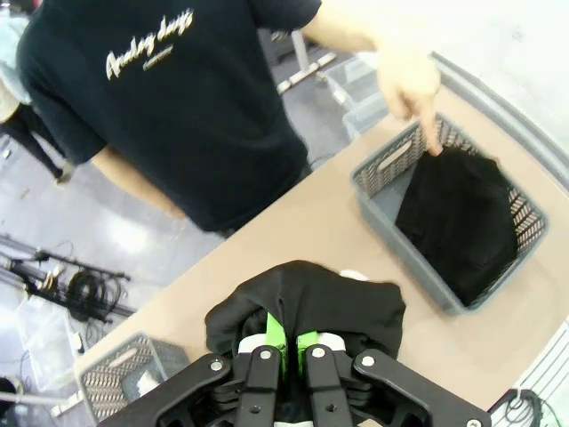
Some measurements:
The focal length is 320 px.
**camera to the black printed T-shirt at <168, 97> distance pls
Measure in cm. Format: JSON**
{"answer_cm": 47.0}

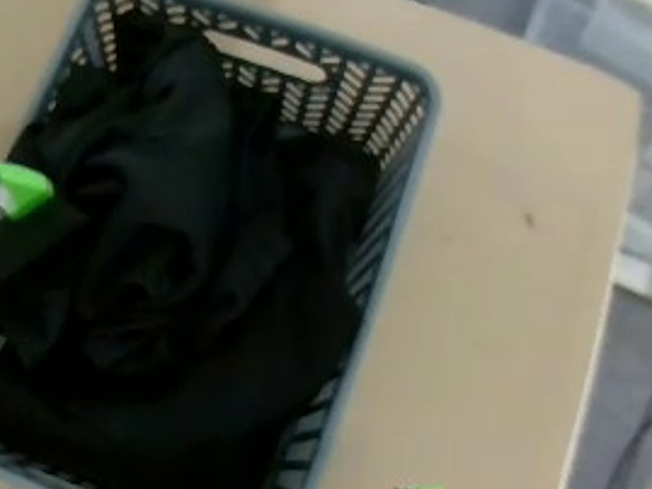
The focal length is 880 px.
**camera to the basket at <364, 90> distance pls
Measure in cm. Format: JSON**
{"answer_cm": 54.6}

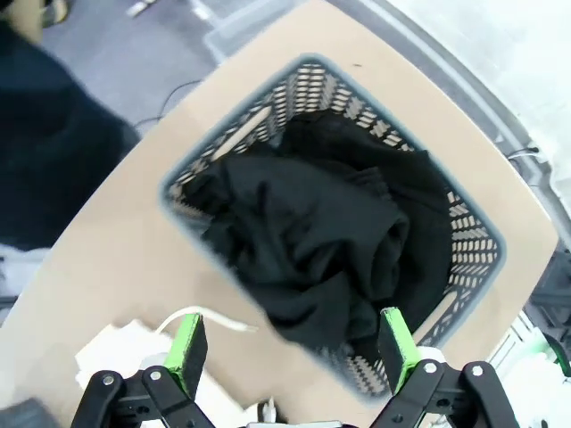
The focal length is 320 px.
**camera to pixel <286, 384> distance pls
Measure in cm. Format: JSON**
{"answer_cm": 38.6}

